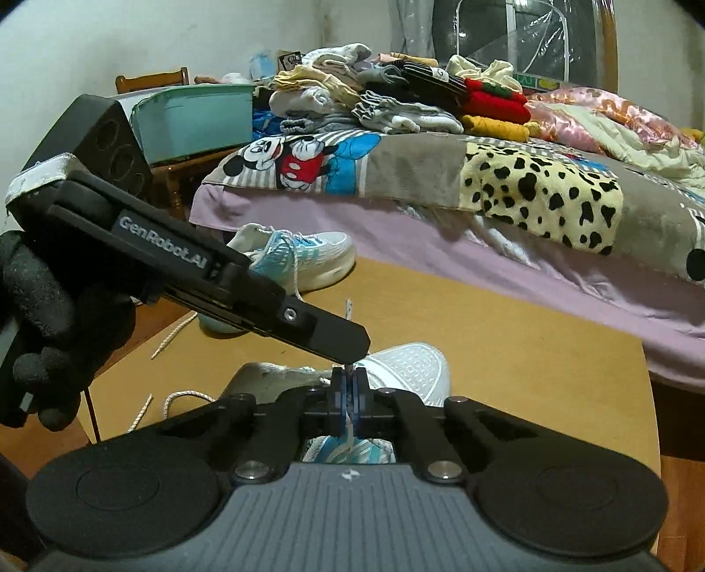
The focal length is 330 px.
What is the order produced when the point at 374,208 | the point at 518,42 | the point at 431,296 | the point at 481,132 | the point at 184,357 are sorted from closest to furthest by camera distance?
the point at 184,357 → the point at 431,296 → the point at 374,208 → the point at 481,132 → the point at 518,42

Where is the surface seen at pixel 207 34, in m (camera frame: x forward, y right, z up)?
(1.305, -0.811, 1.535)

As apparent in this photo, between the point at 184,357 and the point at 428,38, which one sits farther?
the point at 428,38

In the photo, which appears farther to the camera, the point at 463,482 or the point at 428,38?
the point at 428,38

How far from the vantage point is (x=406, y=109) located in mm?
619

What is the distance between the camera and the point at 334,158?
60.7 centimetres

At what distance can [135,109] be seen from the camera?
1.020 metres

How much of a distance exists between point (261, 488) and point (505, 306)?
46.9cm

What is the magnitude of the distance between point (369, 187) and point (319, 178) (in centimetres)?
11.2

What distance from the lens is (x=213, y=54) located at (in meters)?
1.400

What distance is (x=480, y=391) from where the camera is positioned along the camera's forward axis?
12.64 inches

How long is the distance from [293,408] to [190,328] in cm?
39.0

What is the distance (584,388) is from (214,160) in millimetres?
1437

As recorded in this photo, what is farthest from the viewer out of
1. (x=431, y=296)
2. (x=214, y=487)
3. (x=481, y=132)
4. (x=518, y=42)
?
(x=518, y=42)

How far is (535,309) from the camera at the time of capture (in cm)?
43.6

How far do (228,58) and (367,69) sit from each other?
1.460 m

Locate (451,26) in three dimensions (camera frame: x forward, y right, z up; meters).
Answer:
(1.650, 0.748, 1.945)

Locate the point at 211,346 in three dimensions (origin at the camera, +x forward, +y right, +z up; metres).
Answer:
(0.392, -0.173, -0.061)

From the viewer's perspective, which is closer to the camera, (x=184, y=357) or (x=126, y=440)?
(x=126, y=440)

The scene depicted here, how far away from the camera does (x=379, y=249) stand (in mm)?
615

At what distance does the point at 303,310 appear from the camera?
0.135 meters

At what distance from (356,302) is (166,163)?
3.833ft

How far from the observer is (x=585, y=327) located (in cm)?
39.4
